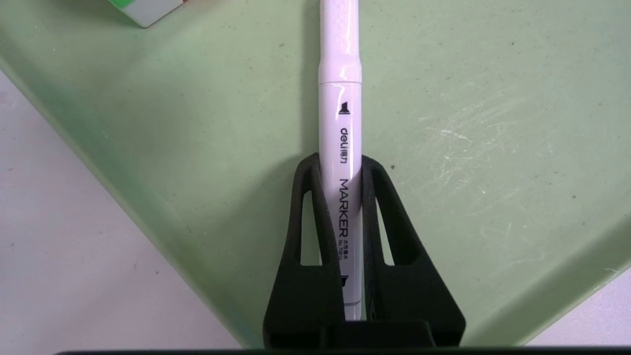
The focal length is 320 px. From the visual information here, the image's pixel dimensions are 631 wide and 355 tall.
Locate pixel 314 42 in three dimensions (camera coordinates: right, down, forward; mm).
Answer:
(1, -53, 125)

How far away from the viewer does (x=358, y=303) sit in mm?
116

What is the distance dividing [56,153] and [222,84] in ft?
0.237

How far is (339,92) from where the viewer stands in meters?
0.110

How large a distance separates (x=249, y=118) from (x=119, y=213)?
67mm

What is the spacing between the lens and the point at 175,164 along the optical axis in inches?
5.00

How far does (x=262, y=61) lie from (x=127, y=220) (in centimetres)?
8.5

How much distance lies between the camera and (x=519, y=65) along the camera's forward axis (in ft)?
0.423

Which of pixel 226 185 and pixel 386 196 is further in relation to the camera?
pixel 226 185

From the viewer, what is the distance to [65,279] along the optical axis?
0.429 feet

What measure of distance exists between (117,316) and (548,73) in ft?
0.676

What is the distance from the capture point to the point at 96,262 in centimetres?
13.1

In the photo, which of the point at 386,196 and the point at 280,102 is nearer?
the point at 386,196

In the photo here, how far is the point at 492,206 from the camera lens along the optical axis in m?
0.134

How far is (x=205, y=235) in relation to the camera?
0.129 metres

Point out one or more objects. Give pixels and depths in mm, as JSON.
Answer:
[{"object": "white marker pen", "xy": [339, 123], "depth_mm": 111}]

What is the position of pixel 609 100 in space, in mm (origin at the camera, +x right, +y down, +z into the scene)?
(124, -31, 131)
